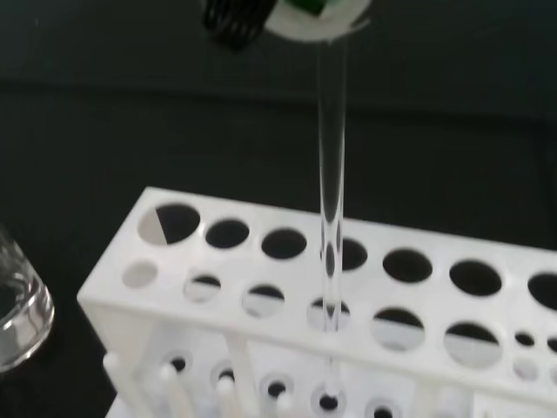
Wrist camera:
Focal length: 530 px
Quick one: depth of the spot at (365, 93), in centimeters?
47.8 cm
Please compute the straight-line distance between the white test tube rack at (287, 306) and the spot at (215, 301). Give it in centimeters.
3.1 cm
